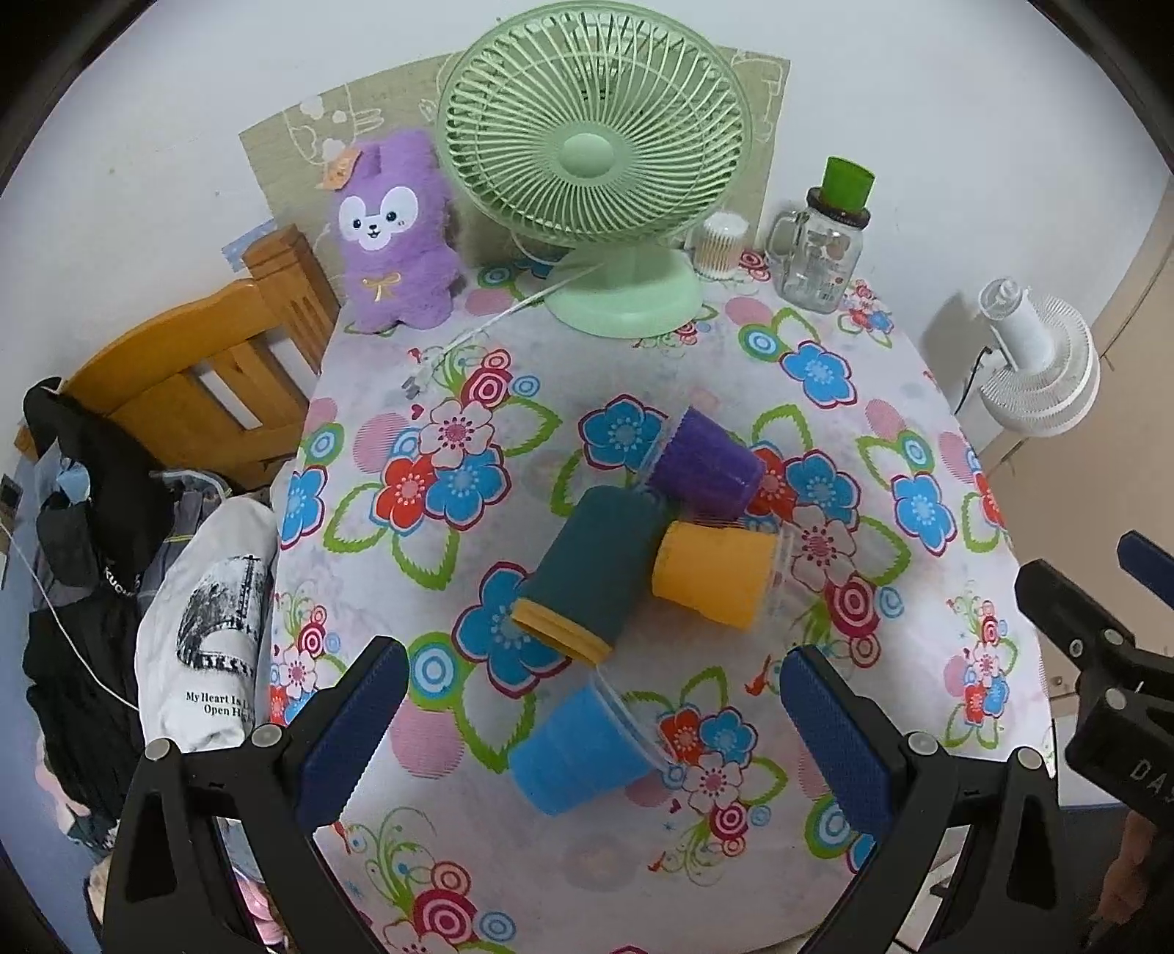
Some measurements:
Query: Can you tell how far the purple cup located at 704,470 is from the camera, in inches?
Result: ~11.8 inches
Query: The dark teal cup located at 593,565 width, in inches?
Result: ~2.6 inches
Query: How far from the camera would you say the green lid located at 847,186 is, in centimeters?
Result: ~30.8 centimeters
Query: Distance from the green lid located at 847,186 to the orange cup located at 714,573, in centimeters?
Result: ~40.7 centimeters
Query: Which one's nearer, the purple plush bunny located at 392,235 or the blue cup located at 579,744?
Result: the blue cup
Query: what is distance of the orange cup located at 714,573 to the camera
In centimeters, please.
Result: ~26.4 centimeters
